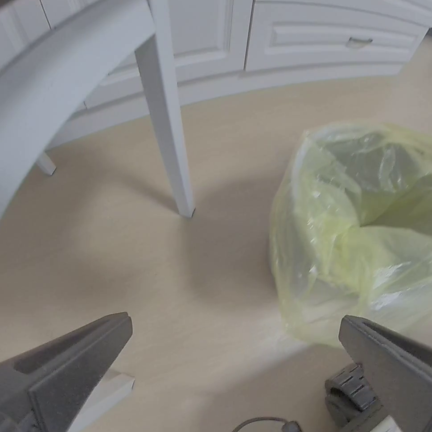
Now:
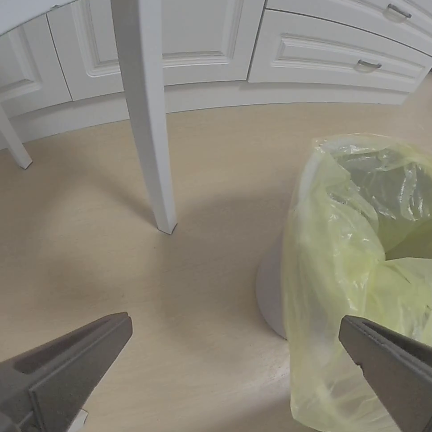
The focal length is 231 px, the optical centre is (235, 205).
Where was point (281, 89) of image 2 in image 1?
[277, 73]
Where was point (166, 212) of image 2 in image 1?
[186, 199]
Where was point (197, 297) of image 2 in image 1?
[219, 269]
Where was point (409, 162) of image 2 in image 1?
[387, 143]
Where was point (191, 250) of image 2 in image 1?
[210, 230]
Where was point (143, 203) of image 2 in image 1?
[164, 194]
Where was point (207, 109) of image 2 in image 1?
[210, 100]
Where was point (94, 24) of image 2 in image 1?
hidden
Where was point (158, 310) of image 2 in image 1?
[187, 283]
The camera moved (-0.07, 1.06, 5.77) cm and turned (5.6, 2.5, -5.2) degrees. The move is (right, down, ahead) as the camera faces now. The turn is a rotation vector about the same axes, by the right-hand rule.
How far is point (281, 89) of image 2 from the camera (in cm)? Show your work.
Same point in image 1: (277, 73)
Lens distortion: too large to triangulate
Depth ≈ 59.4 cm
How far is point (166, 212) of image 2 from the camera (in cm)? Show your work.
Same point in image 1: (186, 199)
Lens distortion: small
Corrected for the turn = (186, 199) rotated by (-5.6, -2.5, 5.2) degrees = (175, 217)
Shift in x = 175 - 166 = 9 px, too small to triangulate
Depth ≈ 32.7 cm
